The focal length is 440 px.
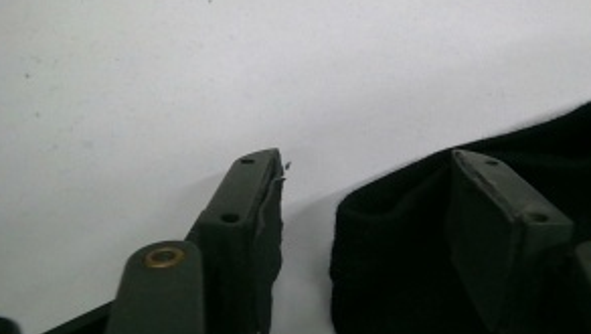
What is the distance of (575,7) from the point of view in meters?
0.148

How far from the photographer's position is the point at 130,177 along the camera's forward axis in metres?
0.118

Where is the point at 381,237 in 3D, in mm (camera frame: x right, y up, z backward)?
(19, -16, -95)

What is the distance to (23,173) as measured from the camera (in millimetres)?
118

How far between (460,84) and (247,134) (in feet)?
0.219

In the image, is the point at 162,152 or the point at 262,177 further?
the point at 162,152

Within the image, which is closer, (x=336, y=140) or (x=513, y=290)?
(x=513, y=290)

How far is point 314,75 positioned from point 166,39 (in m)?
0.046

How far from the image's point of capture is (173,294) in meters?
0.063

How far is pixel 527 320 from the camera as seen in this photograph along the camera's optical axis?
0.072 meters

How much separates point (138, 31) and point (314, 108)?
0.059 meters

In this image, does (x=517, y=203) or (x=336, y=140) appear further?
(x=336, y=140)

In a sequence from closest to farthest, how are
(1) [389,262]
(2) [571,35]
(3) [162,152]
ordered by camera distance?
(1) [389,262] → (3) [162,152] → (2) [571,35]

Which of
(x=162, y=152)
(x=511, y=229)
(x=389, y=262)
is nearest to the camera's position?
(x=511, y=229)

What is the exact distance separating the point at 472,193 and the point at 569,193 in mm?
46

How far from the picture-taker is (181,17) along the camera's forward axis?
0.143 m

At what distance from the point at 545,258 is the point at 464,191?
24mm

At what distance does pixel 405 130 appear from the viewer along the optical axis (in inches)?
4.93

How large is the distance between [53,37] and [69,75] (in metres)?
0.015

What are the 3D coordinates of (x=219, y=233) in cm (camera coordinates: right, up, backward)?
(-1.2, -1.1, -7.3)

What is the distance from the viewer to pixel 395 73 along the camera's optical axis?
134 millimetres

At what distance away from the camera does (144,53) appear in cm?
13.6

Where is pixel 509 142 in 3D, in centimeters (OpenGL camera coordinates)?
(5.8, 0.7, -11.4)
